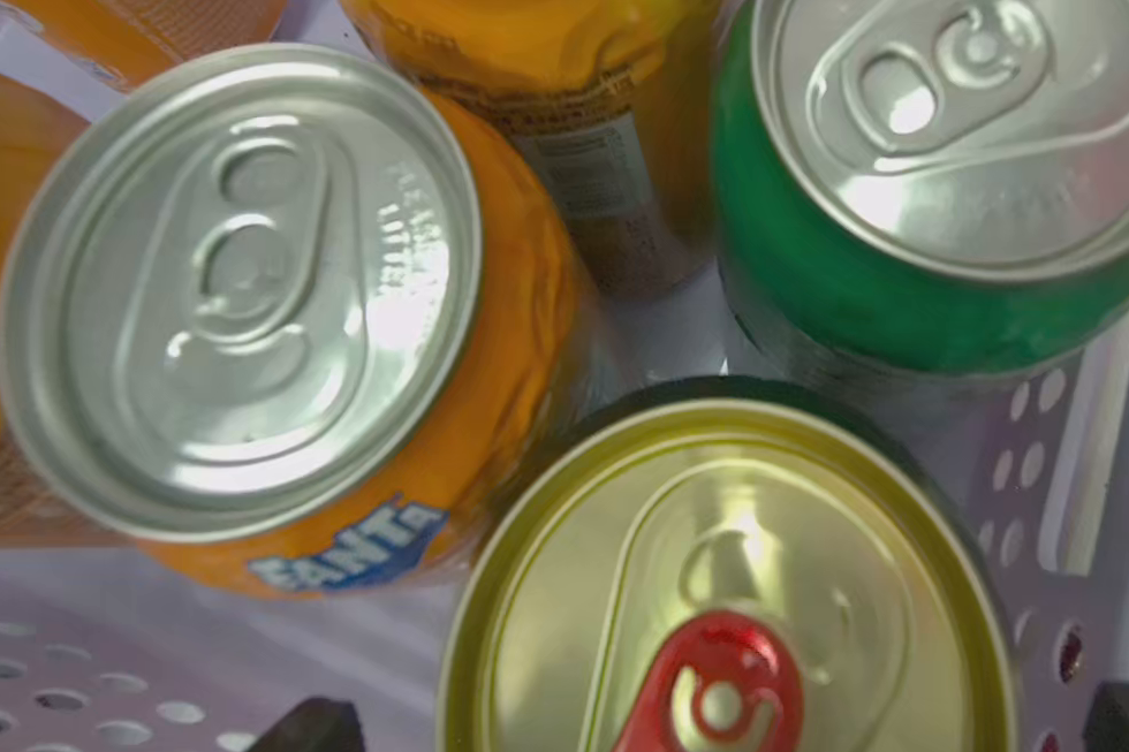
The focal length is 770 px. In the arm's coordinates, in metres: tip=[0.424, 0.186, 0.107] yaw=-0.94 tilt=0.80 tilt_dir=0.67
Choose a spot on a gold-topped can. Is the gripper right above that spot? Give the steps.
Gold-topped can: at (717, 631)
Where the gripper would land: (683, 721)
Error right in the image ≈ 0.004 m
Error up in the image ≈ 0.011 m
Image right, in the arm's axes = (cos(yaw), sin(yaw)) = (cos(-0.94), sin(-0.94)) = (0.590, -0.808)
Image up, in the arm's axes = (-sin(yaw), cos(yaw)) = (0.808, 0.590)
Move = error right × image right + error up × image up = 0.004 × (0.590, -0.808) + 0.011 × (0.808, 0.590) = (0.011, 0.003) m
New position = tip + move = (0.424, 0.186) + (0.011, 0.003) = (0.435, 0.189) m
Distance to move = √(0.011² + 0.003²) = 0.011 m
Lined up (within 0.02 m)? 0.011 < 0.02, so yes
